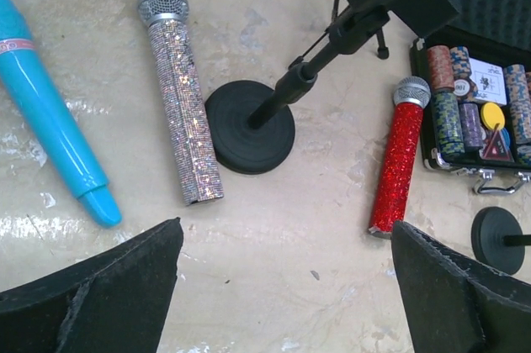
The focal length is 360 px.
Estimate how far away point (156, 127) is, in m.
0.372
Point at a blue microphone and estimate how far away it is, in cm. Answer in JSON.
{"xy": [32, 101], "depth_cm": 29.8}
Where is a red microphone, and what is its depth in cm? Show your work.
Location: (396, 169)
Edge pixels: (384, 153), (414, 160)
Size in the image = sqrt((414 - 384)^2 + (160 - 153)^2) = 31 px
Real size ≈ 3.9 cm
Depth = focal length * real size / size in the image = 360 * 3.9 / 31 = 45.3 cm
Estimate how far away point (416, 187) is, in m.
0.518
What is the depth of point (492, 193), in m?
0.584
